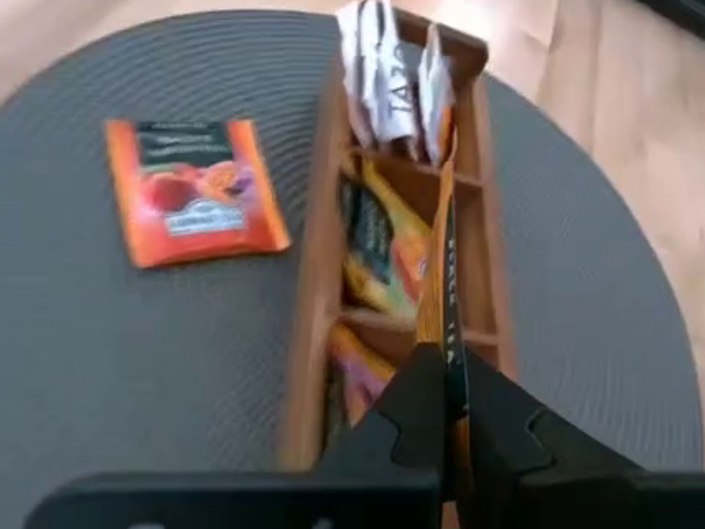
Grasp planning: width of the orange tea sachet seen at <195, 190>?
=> My estimate is 66 millimeters.
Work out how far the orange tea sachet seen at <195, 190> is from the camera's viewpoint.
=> It's roughly 237 millimeters from the lens.
